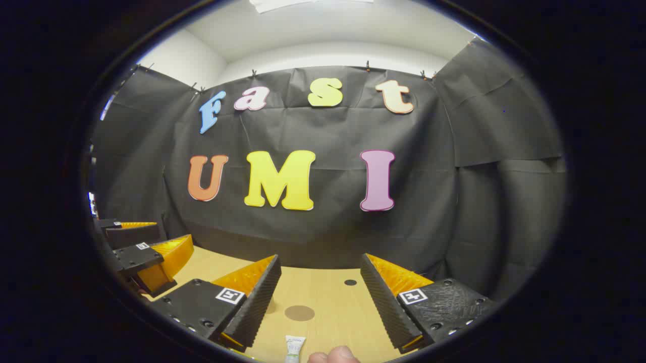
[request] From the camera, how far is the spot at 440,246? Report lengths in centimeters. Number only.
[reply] 65.0
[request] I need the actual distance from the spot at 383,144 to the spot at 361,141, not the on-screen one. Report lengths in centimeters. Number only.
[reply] 11.2
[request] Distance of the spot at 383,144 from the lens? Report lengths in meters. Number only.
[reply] 0.736
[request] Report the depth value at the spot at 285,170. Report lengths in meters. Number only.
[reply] 0.758
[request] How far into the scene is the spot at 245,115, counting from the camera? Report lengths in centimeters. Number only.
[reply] 79.5
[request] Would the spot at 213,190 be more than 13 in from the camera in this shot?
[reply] yes
